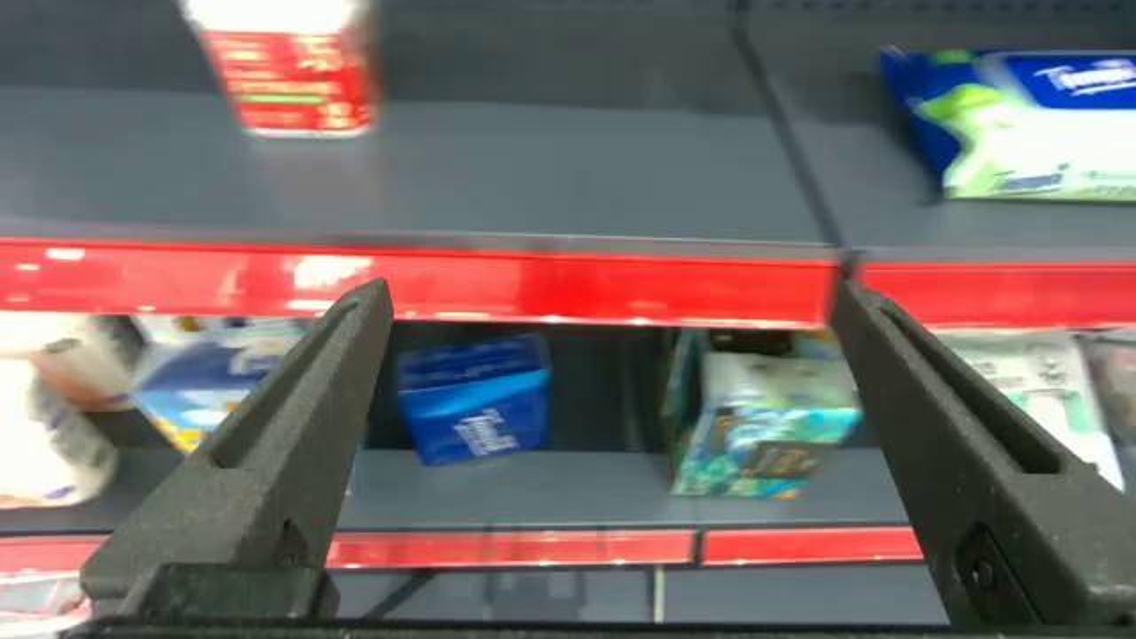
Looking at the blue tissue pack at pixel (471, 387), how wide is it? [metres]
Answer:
It's about 0.142 m across.
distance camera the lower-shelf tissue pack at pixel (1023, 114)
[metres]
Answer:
The depth is 0.332 m.
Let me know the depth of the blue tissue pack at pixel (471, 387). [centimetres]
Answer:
Somewhere near 55.8 cm.
